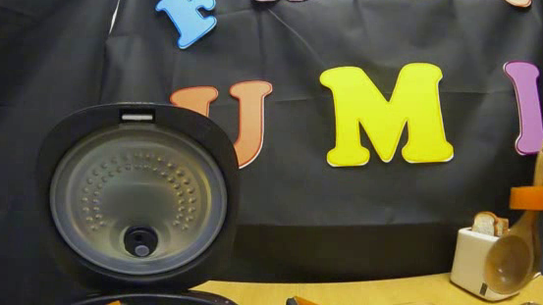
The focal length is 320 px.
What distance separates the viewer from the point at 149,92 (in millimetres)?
909

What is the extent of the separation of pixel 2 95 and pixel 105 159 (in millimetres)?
706

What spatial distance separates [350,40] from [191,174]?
647 mm

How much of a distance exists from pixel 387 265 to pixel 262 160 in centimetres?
44.5

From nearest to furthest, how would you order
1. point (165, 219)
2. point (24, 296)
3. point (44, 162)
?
point (44, 162) → point (165, 219) → point (24, 296)

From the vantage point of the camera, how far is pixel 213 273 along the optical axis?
34.3 centimetres

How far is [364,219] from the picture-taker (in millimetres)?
707

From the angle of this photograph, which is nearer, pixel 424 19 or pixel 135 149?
pixel 135 149

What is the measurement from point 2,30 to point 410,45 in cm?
112.6

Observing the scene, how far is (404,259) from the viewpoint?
698 mm

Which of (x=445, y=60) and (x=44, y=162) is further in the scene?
(x=445, y=60)

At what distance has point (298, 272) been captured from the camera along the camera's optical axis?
0.74 m

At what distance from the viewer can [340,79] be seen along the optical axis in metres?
0.75

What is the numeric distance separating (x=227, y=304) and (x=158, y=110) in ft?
0.80

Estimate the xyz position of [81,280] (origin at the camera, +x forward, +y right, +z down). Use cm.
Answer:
(28.5, -21.7, 17.1)

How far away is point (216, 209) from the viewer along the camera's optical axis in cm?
32.8

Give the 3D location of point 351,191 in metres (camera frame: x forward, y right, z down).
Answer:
(0.724, 0.192, 0.102)

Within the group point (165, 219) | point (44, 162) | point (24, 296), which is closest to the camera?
point (44, 162)

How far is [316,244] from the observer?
0.73m

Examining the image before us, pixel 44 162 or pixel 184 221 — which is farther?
pixel 184 221

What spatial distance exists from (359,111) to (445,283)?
0.52 metres

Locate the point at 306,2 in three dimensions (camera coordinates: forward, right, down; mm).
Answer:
(809, 122, -492)

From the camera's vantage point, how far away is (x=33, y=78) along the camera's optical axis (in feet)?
2.33
